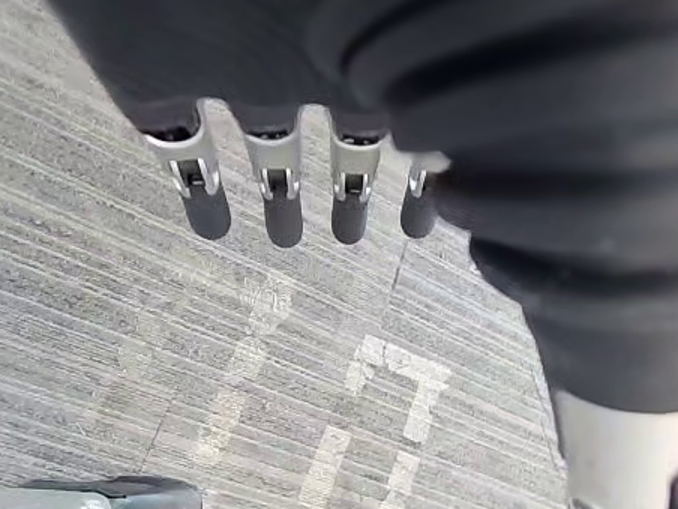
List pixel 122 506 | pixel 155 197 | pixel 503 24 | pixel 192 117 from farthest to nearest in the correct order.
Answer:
pixel 155 197
pixel 122 506
pixel 192 117
pixel 503 24

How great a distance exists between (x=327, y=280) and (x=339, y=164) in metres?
0.45

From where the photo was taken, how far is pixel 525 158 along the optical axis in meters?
0.05

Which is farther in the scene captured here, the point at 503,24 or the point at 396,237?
the point at 396,237

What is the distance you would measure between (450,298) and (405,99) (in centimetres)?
61.7

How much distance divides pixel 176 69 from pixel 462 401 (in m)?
0.62

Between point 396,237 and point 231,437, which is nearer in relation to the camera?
point 231,437

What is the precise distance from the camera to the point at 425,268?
649 millimetres

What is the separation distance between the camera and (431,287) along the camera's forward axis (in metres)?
0.64

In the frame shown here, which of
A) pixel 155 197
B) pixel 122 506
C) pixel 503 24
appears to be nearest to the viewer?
pixel 503 24

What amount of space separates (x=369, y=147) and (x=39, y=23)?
59.4 centimetres

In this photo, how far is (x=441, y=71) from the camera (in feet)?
0.17

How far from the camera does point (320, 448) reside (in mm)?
552

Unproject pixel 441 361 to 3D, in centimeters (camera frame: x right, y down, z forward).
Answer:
(14.6, 15.0, 62.3)

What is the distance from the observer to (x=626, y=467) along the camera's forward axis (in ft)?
0.21

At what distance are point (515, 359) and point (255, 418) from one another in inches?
15.25

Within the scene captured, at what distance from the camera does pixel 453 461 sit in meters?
0.59

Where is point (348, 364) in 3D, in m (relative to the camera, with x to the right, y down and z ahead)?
(0.013, 0.143, 0.586)

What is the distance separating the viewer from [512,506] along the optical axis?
1.980ft

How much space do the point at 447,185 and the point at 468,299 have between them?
2.046 feet

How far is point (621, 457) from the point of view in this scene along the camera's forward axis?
0.06m

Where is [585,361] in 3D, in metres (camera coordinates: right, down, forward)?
(0.035, 0.015, 0.060)

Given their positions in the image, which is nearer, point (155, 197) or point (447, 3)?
point (447, 3)
